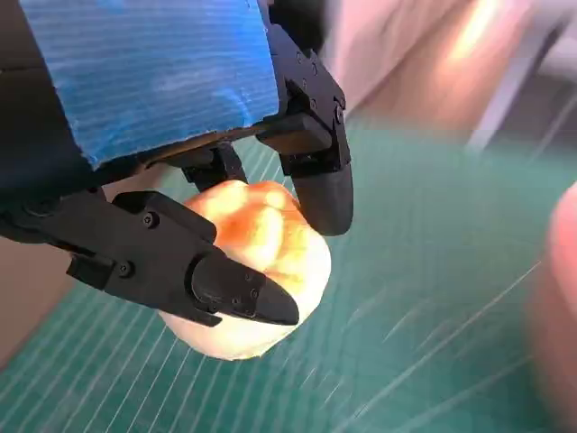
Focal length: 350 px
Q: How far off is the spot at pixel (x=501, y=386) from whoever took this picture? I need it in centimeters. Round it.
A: About 19cm.
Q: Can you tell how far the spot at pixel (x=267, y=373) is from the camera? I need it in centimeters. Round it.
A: About 19cm.
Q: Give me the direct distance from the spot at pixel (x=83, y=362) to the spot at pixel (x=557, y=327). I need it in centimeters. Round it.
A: About 22cm.
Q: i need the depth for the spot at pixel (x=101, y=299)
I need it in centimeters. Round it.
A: About 21cm.
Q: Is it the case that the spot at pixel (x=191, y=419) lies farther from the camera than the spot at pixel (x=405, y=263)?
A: Nope.
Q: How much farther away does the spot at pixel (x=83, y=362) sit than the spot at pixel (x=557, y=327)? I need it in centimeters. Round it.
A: About 5cm.
